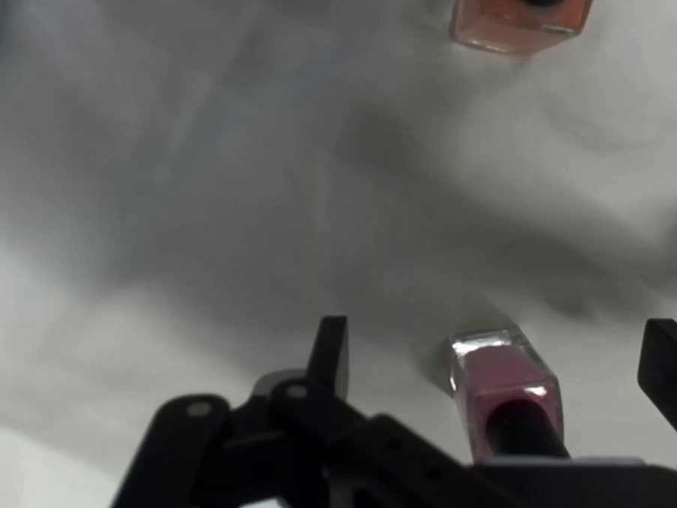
Q1. Depth to point (x=538, y=200), please.
A) 381 millimetres
B) 178 millimetres
C) 818 millimetres
D) 1755 millimetres
A1. B) 178 millimetres

Q2. What's the depth to point (x=49, y=82)?
A) 118 millimetres
B) 266 millimetres
C) 177 millimetres
A2. C) 177 millimetres

Q3. I need the actual distance from point (x=658, y=59) to point (x=525, y=303), not the on-screen one.
A) 89 millimetres
B) 710 millimetres
C) 355 millimetres
D) 178 millimetres
A3. A) 89 millimetres

